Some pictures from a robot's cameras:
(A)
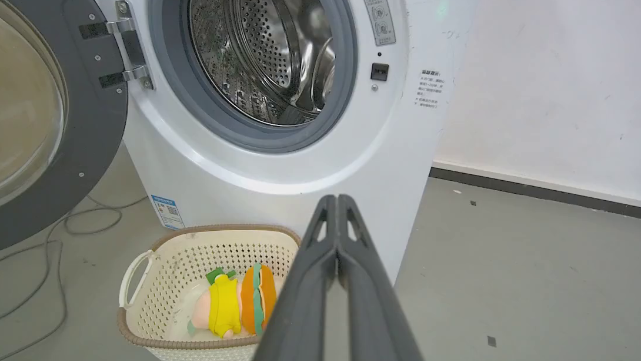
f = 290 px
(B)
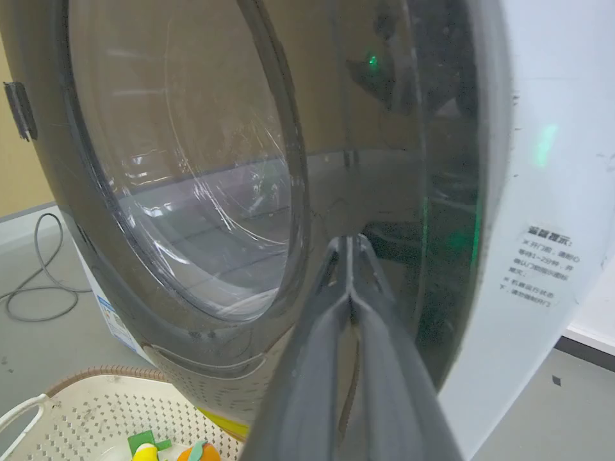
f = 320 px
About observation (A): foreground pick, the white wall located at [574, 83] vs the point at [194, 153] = the point at [194, 153]
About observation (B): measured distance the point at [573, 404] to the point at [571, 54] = 0.740 metres
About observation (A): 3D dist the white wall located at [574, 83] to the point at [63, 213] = 1.154 metres
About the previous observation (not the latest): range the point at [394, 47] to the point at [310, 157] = 0.222 metres
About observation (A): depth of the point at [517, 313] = 0.607 metres
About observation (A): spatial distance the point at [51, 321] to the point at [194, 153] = 0.471 metres
